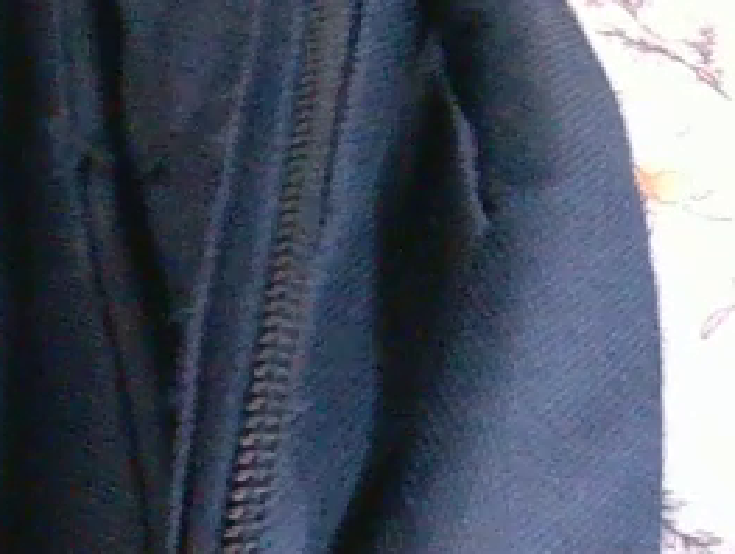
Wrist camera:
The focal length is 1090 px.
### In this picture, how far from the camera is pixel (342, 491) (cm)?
Estimated at 11.4 cm.

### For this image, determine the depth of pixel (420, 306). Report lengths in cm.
Close to 12.4 cm.

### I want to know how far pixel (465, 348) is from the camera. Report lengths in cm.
Maybe 11.9 cm.

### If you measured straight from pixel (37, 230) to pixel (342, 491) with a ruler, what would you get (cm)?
6.7 cm or so.

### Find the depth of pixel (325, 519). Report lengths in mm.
Depth: 111 mm.

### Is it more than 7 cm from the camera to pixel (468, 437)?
yep

